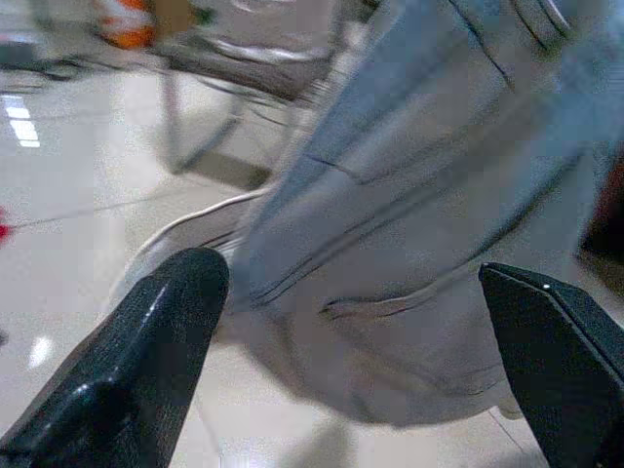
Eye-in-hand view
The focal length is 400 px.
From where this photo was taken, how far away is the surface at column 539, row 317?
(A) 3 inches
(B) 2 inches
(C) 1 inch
A
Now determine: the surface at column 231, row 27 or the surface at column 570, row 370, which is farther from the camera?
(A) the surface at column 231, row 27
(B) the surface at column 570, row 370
A
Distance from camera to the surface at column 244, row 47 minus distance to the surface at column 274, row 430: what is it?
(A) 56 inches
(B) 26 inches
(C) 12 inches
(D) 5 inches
D
